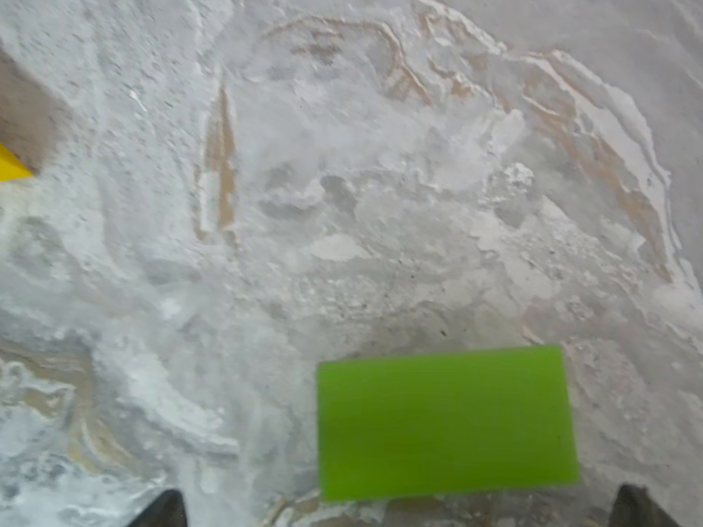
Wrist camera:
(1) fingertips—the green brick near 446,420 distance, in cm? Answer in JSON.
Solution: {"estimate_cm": 2.5}
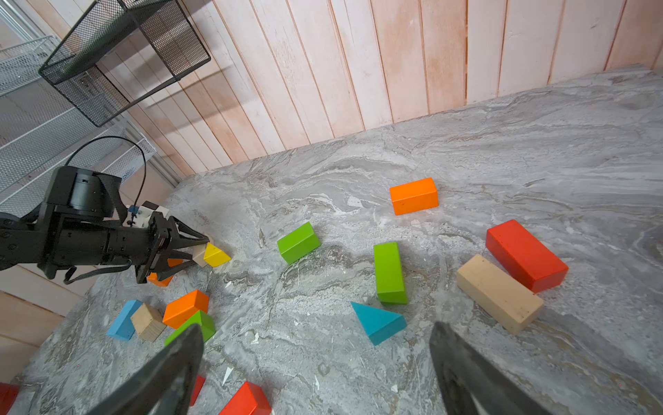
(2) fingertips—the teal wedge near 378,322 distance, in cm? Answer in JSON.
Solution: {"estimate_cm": 16.4}
